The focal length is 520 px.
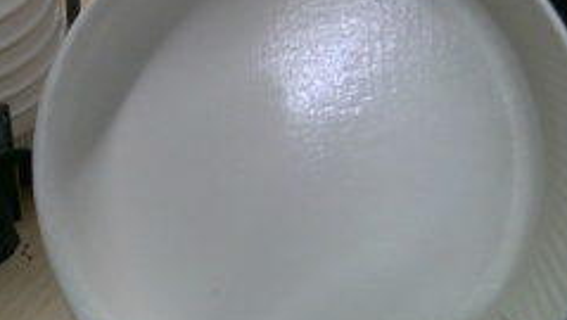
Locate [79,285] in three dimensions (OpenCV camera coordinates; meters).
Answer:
(-0.029, 0.018, 0.071)

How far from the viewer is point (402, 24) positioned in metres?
0.08

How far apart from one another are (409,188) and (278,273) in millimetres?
23

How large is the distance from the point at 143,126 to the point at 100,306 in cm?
2.7

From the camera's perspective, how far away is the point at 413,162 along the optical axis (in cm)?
8.0

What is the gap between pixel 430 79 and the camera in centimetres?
7.9

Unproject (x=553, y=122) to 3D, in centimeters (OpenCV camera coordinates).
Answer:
(3.6, -0.5, 7.6)

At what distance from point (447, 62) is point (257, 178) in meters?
0.03

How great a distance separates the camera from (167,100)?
0.08 metres

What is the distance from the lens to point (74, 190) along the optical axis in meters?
0.07

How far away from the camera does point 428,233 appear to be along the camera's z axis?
0.08 m

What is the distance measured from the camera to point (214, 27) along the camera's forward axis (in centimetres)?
7.7

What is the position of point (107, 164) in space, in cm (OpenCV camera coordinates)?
(-2.7, 0.1, 7.6)

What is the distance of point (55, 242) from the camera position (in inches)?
2.77

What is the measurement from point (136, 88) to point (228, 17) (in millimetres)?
18

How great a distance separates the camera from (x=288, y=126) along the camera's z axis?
7.9 cm
